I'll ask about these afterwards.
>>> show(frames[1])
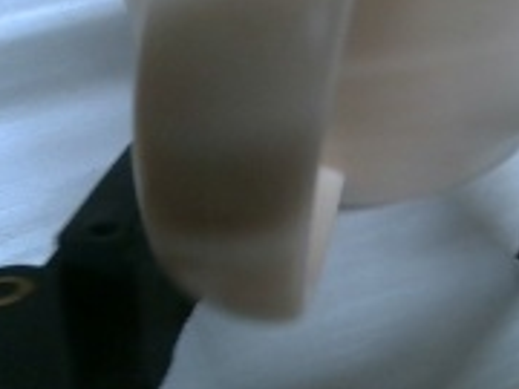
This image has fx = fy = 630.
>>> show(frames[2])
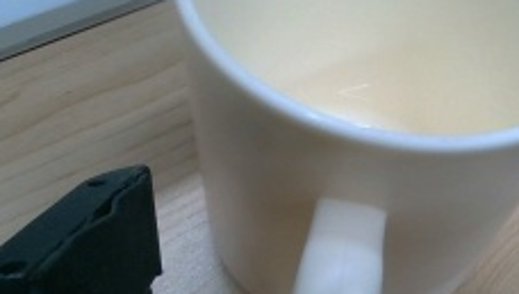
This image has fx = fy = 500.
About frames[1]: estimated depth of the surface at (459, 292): 10.9cm
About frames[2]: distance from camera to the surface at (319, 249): 7.1cm
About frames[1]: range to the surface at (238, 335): 10.8cm
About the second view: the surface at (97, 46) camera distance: 20.6cm
